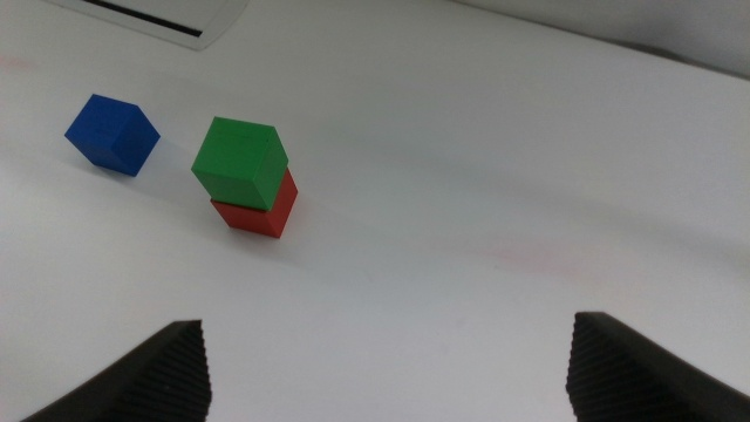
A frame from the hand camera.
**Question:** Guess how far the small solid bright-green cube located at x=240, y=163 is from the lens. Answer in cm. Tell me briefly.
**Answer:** Looks like 39.6cm.

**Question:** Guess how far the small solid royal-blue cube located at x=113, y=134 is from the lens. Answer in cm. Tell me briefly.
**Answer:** Looks like 47.0cm.

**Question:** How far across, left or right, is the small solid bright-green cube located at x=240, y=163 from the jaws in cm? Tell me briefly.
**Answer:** 10.7cm to the left.

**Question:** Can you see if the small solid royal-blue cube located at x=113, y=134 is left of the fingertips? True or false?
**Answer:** True

